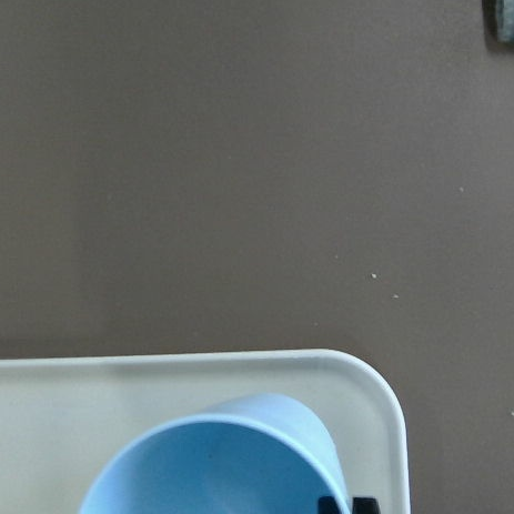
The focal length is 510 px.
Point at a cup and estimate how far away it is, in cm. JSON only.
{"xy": [255, 453], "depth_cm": 21.8}
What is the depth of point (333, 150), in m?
0.233
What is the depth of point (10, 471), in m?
0.233
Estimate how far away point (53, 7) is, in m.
0.248
